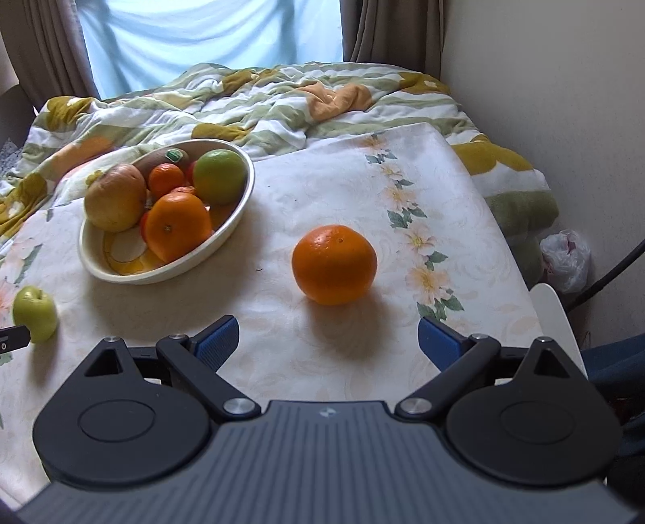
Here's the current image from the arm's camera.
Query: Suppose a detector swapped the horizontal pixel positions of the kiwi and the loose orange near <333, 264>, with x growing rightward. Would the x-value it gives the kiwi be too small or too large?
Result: too large
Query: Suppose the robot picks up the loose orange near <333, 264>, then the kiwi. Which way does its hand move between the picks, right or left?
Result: left
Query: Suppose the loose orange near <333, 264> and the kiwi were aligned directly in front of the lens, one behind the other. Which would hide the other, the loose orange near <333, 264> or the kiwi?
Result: the loose orange
